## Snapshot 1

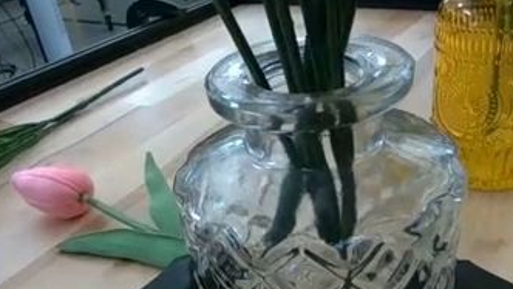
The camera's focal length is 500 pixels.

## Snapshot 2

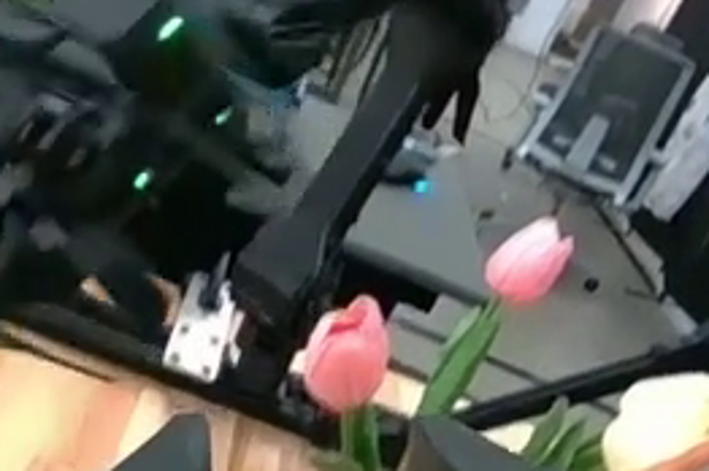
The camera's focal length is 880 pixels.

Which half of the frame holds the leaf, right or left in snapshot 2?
right
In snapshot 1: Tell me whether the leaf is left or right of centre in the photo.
left
